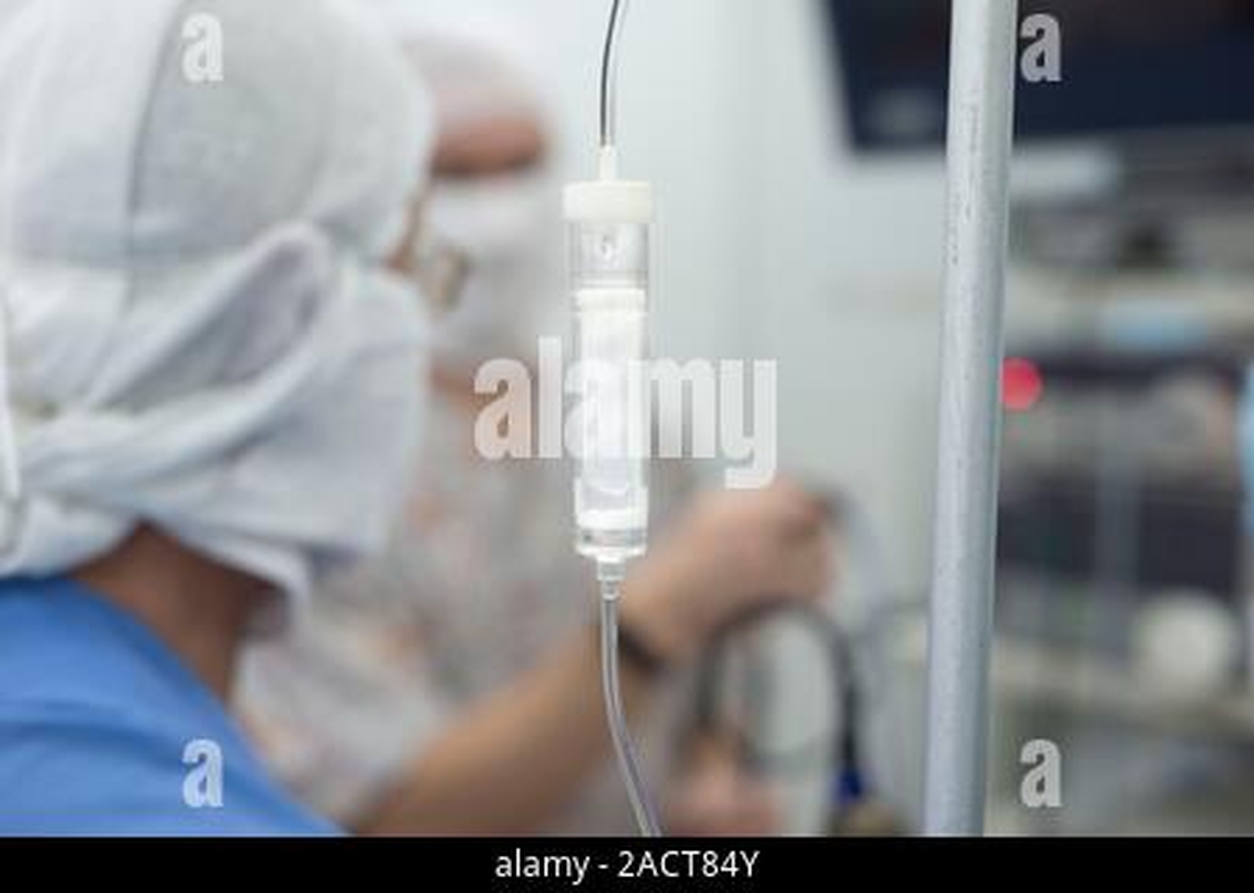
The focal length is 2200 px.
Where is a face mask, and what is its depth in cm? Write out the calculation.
Pixel: (498, 266)
Edges: (484, 361), (512, 177)
Size in the image = sqrt((512 - 484)**2 + (361 - 177)**2) = 186 px
True size ~ 13.8 cm
Distance = focal length * true size / size in the image = 2200 * 13.8 / 186 = 163.2 cm
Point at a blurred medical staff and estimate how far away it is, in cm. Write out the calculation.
Pixel: (504, 565)
Edges: (515, 46), (515, 833)
Size in the image = 833 - 46 = 787 px
True size ~ 51.8 cm
Distance = focal length * true size / size in the image = 2200 * 51.8 / 787 = 144.8 cm
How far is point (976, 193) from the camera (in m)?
0.847
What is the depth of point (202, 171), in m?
0.986
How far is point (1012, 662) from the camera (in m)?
1.773
